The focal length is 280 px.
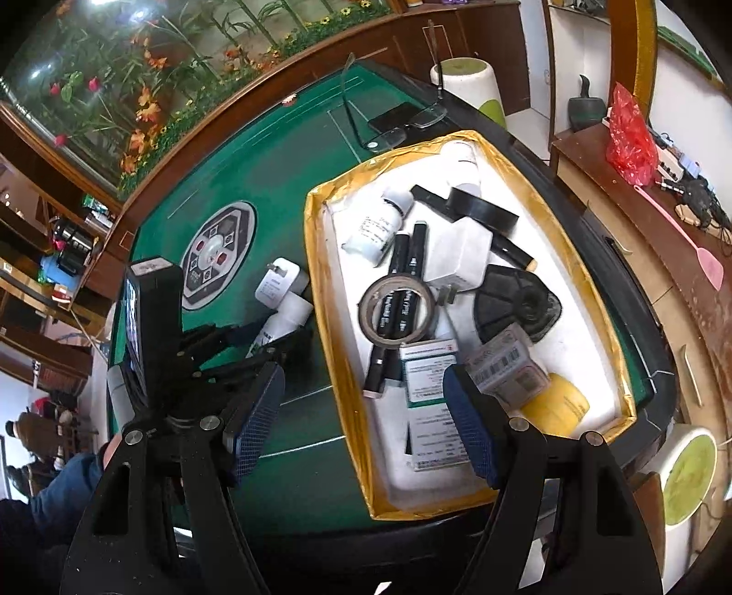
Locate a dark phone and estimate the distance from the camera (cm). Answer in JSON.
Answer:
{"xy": [394, 117], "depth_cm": 33.3}

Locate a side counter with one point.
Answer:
[664, 238]

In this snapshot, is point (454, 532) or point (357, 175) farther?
point (357, 175)

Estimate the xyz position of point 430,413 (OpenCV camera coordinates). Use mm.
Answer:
(38, 64, 146)

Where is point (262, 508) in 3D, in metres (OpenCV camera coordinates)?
(-0.098, 0.203, 0.207)

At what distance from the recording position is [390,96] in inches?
15.08

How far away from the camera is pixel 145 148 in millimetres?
949

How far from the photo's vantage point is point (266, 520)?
20.0 centimetres

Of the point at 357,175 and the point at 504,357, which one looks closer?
the point at 504,357

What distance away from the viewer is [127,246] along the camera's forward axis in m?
1.218

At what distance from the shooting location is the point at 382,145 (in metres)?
0.309

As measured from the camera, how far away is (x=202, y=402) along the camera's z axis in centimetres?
14.2

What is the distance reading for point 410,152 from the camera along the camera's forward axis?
0.253 m

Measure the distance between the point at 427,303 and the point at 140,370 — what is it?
19.1 centimetres

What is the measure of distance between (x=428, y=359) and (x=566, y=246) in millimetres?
130

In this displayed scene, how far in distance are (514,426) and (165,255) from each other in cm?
62.4

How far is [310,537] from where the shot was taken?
17.8cm

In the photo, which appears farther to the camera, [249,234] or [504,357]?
[249,234]

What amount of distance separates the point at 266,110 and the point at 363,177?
0.502 m
